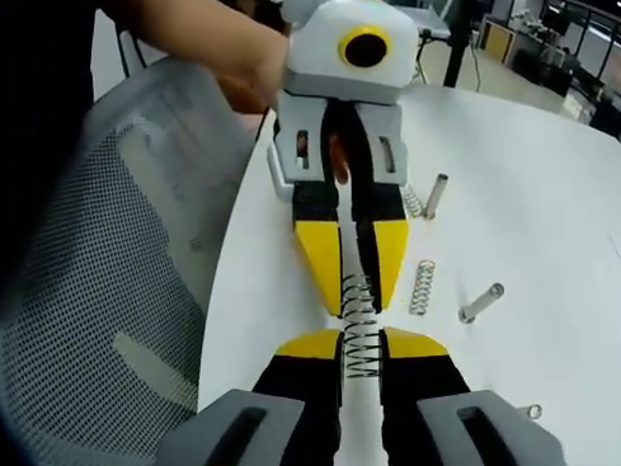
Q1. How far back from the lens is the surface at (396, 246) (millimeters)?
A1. around 135 millimeters

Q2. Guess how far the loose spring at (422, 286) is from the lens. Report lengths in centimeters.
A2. around 22.5 centimeters

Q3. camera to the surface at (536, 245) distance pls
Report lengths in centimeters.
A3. around 24.1 centimeters

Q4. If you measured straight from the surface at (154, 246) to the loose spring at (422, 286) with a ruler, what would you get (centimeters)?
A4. around 24.9 centimeters

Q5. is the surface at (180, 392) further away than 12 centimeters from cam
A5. yep

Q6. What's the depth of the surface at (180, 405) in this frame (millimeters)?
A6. around 191 millimeters

